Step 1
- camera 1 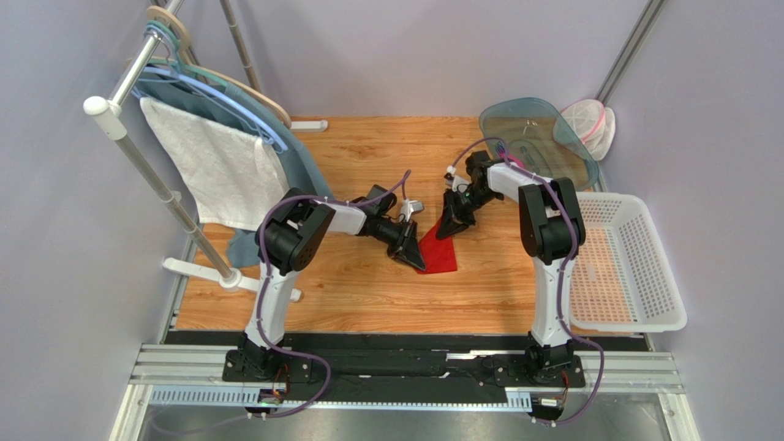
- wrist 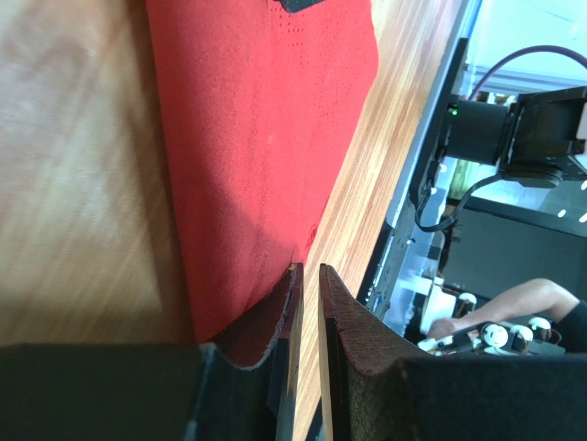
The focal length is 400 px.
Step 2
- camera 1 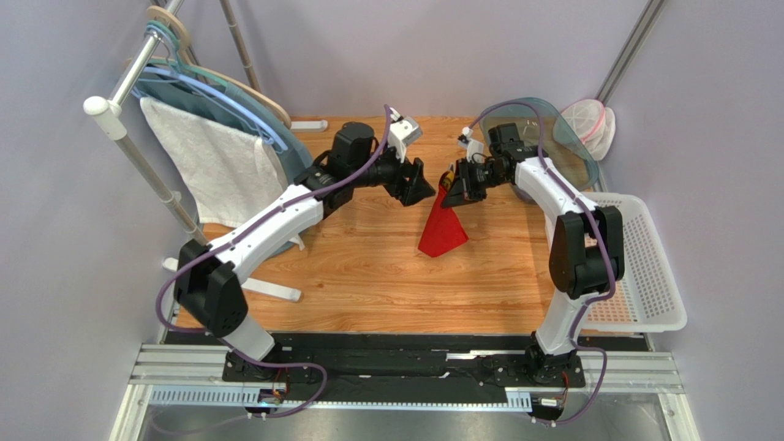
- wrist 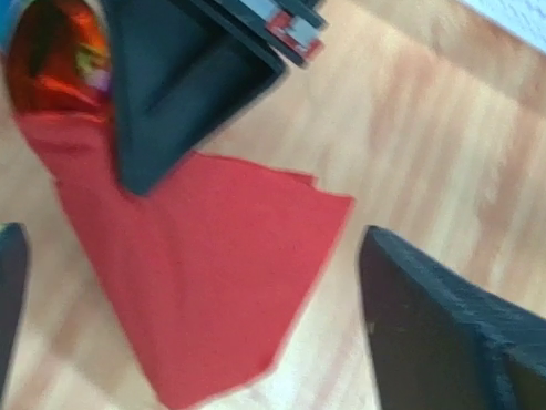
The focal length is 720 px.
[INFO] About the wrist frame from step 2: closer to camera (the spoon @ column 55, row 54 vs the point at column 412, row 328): The point at column 412, row 328.
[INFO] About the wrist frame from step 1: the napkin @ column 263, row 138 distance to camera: 10 cm.
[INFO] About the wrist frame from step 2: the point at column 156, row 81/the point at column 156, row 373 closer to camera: The point at column 156, row 81.
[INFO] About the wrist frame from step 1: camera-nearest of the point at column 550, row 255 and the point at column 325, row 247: The point at column 325, row 247.
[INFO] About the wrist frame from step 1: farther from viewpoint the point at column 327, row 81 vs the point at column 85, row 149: The point at column 327, row 81.
